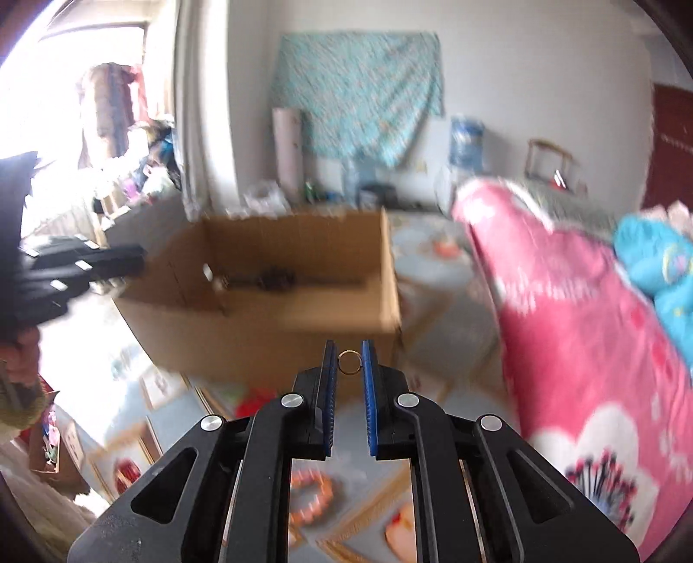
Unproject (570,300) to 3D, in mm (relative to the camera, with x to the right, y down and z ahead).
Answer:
(333, 24, 311)

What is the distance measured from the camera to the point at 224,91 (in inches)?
48.93

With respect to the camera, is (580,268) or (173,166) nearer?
(580,268)

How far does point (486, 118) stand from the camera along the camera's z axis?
5.086ft

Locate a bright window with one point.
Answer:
[65,108]

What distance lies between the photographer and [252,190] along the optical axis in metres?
1.75

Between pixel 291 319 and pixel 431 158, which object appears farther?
pixel 431 158

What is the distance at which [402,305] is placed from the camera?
1.222 ft

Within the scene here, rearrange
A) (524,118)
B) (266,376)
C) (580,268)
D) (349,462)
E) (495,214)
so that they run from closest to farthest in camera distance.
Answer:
(349,462) < (266,376) < (580,268) < (495,214) < (524,118)

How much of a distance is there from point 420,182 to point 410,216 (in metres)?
1.54

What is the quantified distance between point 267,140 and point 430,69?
55.27 inches

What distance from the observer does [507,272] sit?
0.43m

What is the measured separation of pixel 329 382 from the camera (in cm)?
8.6

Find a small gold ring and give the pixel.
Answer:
[350, 362]

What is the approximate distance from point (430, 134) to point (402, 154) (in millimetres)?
281

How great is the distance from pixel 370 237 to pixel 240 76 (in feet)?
5.99

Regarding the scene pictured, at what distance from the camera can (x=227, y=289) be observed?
0.40m

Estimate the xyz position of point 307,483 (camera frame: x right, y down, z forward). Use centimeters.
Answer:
(-4.1, 17.3, 18.2)

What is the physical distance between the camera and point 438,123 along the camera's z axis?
1672 millimetres
